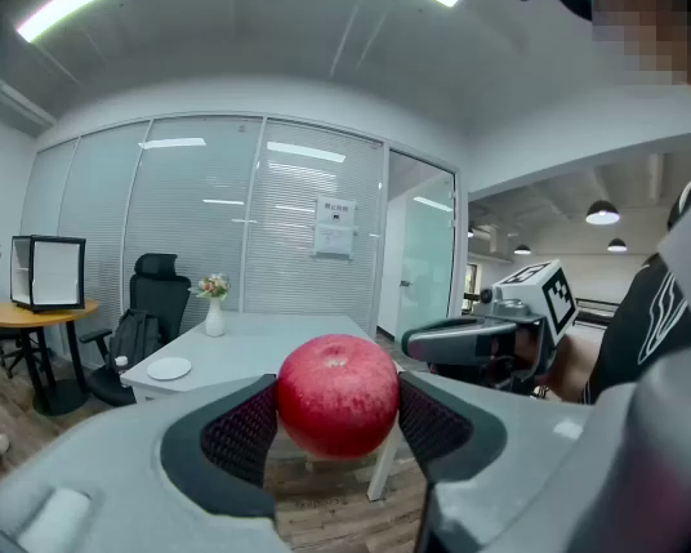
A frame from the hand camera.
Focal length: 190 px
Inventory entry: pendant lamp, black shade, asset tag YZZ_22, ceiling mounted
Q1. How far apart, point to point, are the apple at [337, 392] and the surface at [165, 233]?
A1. They're about 6.1 ft apart.

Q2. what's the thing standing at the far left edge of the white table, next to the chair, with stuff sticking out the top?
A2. It's a white vase with flowers in it.

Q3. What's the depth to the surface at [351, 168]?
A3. The surface at [351, 168] sits about 5.3 ft away.

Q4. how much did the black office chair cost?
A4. Can't tell from a photo

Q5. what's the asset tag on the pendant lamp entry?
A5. The pendant lamp's asset tag is YZZ_22.

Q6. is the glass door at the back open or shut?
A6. Open

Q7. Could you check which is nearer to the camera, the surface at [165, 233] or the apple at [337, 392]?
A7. Pretty sure it's the apple at [337, 392].

